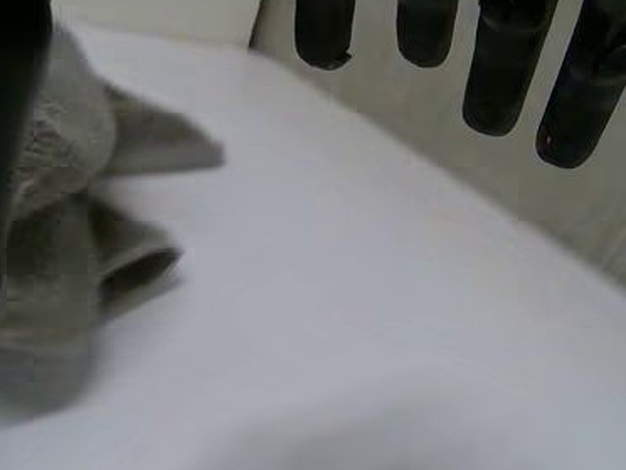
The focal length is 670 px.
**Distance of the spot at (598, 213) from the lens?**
Approx. 0.613 meters

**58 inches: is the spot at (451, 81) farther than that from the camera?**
No

